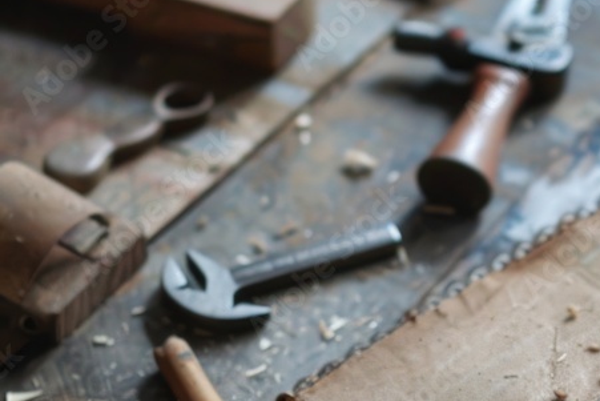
The estimate for the length of the open-end wrench at (270, 271) is 110 millimeters.
The photo places the open-end wrench at (270, 271) at a depth of 902 millimeters.
The distance between the lens and the small metal tool at (500, 71) is 989 millimeters.
